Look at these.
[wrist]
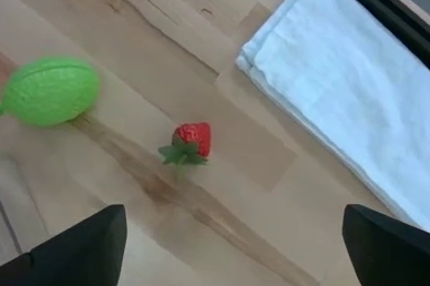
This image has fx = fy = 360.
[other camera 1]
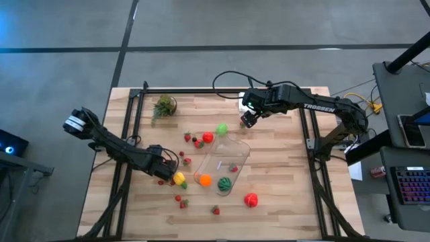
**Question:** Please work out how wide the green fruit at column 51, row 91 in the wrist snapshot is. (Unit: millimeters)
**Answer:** approximately 47 mm

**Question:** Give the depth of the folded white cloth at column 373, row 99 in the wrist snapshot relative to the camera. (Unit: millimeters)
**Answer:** approximately 316 mm

